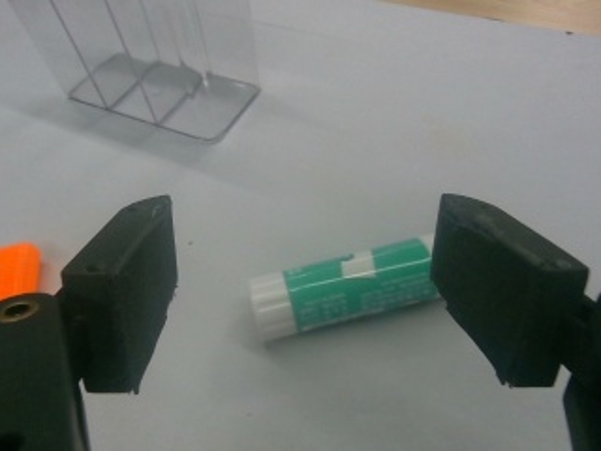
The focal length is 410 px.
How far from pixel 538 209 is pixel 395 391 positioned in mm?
116

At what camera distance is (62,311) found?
0.219 ft

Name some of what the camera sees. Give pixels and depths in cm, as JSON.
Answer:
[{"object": "green glue stick", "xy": [342, 297], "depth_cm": 15.6}]

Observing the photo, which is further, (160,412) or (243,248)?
(243,248)

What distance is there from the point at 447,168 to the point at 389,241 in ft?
0.19

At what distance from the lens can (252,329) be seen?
0.17 m

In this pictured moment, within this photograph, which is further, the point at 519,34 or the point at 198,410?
the point at 519,34

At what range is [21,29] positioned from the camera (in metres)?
0.33

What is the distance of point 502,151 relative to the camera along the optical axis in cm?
22.6

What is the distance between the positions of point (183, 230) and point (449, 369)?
0.14 meters

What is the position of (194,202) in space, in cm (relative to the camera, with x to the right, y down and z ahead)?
(-5.7, -1.2, 21.4)

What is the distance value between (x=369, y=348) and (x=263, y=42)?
234 millimetres

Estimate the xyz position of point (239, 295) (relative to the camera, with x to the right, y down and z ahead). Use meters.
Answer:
(-0.028, 0.032, 0.182)

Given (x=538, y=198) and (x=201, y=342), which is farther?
(x=538, y=198)

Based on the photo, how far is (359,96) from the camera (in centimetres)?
25.8

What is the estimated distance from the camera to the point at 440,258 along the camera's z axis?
9.8 centimetres

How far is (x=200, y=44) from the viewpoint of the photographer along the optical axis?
198 millimetres

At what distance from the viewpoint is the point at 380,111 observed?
249 millimetres
